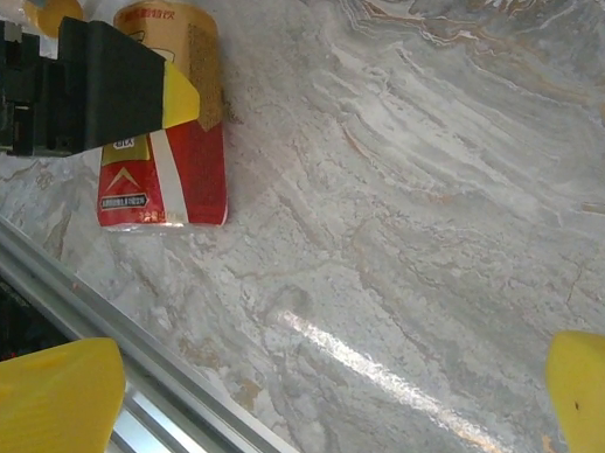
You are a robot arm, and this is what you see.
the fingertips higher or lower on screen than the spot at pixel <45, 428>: higher
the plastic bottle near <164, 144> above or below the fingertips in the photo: above
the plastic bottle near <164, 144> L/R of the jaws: left
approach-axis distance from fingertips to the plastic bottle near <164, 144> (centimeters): 17.5
